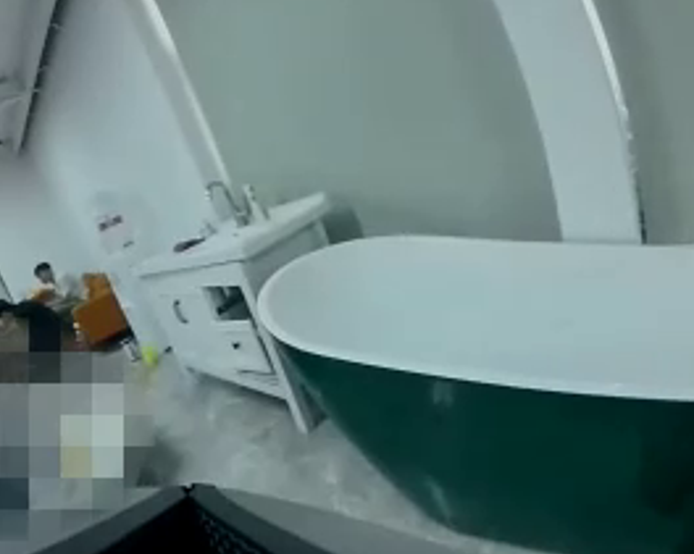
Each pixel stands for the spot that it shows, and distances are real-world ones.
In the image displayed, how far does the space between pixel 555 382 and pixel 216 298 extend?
1281mm

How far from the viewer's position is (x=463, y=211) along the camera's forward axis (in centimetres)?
145.5

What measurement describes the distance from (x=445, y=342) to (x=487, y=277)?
247 mm

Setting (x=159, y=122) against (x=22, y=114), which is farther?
(x=22, y=114)

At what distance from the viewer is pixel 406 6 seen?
48.05 inches

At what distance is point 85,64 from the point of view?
7.131 feet

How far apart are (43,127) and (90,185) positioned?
1.12 m

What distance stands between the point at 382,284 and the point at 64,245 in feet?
16.22

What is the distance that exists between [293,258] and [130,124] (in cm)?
161.1

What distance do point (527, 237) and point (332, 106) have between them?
33.70 inches

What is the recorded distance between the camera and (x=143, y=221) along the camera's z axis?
8.580 ft

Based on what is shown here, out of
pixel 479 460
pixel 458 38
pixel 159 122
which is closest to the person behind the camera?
pixel 479 460

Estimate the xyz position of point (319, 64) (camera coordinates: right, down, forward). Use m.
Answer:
(-0.067, -0.832, 1.493)

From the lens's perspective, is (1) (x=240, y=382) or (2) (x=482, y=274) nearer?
(2) (x=482, y=274)

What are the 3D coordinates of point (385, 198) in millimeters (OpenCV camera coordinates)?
(155, -308, 1617)

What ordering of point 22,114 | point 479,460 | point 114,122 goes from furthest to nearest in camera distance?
point 22,114 → point 114,122 → point 479,460

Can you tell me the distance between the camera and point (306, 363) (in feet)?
2.89

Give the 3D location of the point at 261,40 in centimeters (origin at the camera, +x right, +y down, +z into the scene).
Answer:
(-30.7, -102.8, 157.1)

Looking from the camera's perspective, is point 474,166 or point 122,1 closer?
point 474,166

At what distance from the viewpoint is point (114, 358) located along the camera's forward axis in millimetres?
2884

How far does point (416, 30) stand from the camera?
1245 mm

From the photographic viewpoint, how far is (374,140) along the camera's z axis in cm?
152.8

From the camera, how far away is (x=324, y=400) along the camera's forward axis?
0.93 metres
